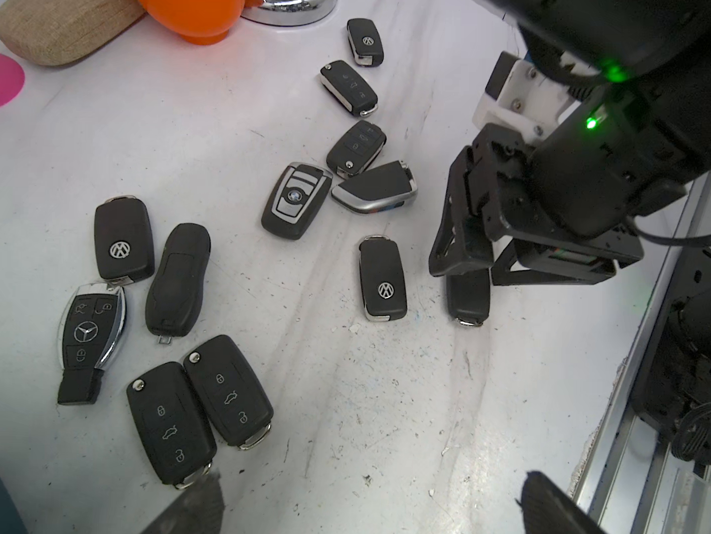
1. From the image, estimate how long the black car key seen at (224, 381) really is. In millimetres, please.
68 millimetres
2. what depth is the black car key seen at (224, 381) at
In millimetres, please.
209 millimetres
